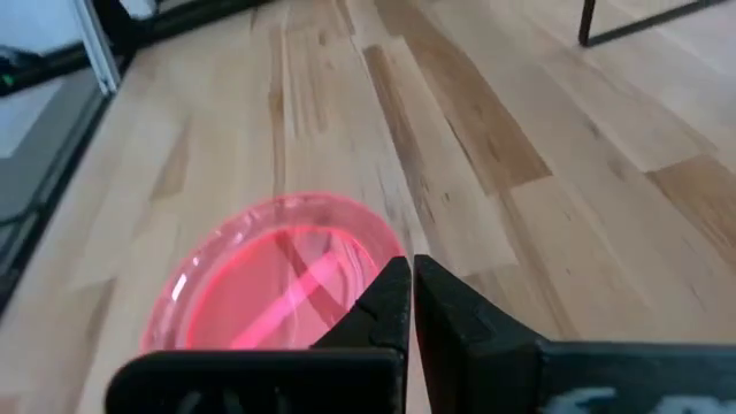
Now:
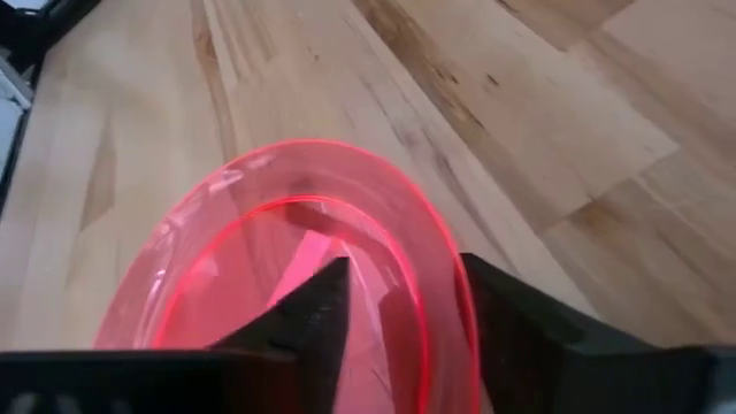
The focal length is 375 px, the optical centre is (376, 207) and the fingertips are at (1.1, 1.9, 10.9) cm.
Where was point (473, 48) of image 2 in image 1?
[443, 173]
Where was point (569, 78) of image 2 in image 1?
[484, 211]
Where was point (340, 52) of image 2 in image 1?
[368, 145]
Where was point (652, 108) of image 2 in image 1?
[514, 241]
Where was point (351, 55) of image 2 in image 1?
[373, 149]
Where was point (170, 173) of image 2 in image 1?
[232, 182]
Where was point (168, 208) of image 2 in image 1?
[230, 209]
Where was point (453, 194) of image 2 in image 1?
[407, 252]
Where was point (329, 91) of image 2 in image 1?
[354, 167]
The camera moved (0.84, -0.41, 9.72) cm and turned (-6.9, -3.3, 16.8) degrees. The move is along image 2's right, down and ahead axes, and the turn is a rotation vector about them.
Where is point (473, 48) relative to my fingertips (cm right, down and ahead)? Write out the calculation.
In image 1: (443, 173)
Lens distortion: small
Corrected for the turn = (443, 173) rotated by (6.9, 3.3, -16.8) degrees = (447, 105)
Disparity in y = 105 - 48 = 57 px
Pixels from centre = 105 - 207 = -102 px
Depth = (focal length * move down - pixels from centre * move ahead) / disparity = (375 * (-0.41) - (-102) * 9.72) / 57 = (-153.75 - (-991.44)) / 57 = 837.69 / 57 = 14.7 cm
Right of the camera = (x - centre x) * depth / focal length = (473 - 376) * 14.7 / 375 = 3.8 cm
Down from the camera = (y - centre y) * depth / focal length = (48 - 207) * 14.7 / 375 = -6.2 cm
Offset = (right, down, depth) - fingertips = (3.8, -6.2, 14.7) - (1.1, 1.9, 10.9) = (2.7, -8.1, 3.8) cm
Is that point where the fingertips would close? no
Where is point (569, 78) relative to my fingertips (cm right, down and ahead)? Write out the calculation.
In image 1: (484, 211)
Lens distortion: small
Corrected for the turn = (484, 211) rotated by (6.9, 3.3, -16.8) degrees = (499, 130)
Disparity in x = 499 - 569 = -70 px
Pixels from centre = 499 - 376 = 123 px
Depth = (focal length * move right - pixels from centre * move ahead) / disparity = (375 * 0.84 - 123 * 9.72) / (-70) = (315 - 1195.56) / (-70) = -880.56 / (-70) = 12.6 cm
Right of the camera = (x - centre x) * depth / focal length = (569 - 376) * 12.6 / 375 = 6.5 cm
Down from the camera = (y - centre y) * depth / focal length = (78 - 207) * 12.6 / 375 = -4.3 cm
Offset = (right, down, depth) - fingertips = (6.5, -4.3, 12.6) - (1.1, 1.9, 10.9) = (5.4, -6.2, 1.7) cm
Is that point where the fingertips would close? no
